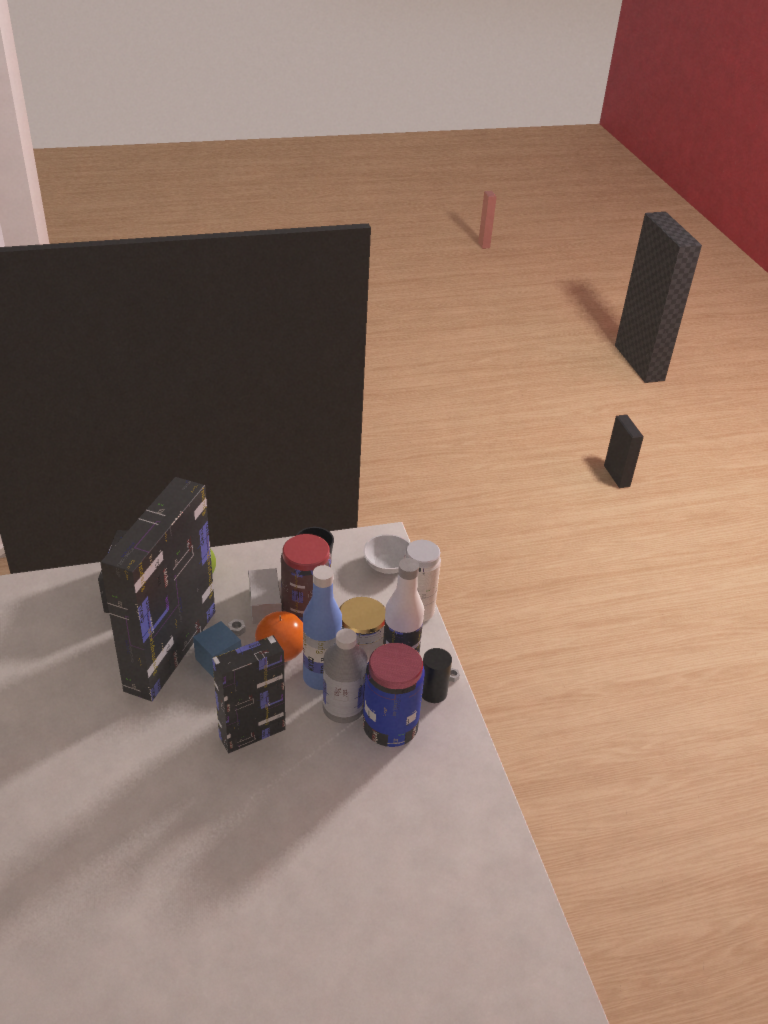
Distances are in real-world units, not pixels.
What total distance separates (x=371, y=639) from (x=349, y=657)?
0.644 feet

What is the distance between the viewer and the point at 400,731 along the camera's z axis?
1.515 meters

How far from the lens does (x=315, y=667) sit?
5.207ft

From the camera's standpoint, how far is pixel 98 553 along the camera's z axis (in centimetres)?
227.1

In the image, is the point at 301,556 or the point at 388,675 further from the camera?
the point at 301,556

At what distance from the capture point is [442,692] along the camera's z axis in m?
1.599

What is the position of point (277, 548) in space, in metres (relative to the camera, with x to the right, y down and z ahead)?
(-0.196, 0.067, 1.868)

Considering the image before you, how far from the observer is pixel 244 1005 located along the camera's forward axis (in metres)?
1.241

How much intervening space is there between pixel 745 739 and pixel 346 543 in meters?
1.428

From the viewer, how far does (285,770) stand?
4.927ft

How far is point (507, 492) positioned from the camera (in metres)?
3.455

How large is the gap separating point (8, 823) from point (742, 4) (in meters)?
4.882

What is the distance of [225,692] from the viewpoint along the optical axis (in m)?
1.429

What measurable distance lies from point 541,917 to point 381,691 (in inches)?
14.53

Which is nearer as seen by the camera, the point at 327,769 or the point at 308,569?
the point at 327,769

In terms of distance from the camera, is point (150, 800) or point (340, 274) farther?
point (340, 274)

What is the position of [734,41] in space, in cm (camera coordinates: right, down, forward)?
(167.1, -224.3, 484.2)
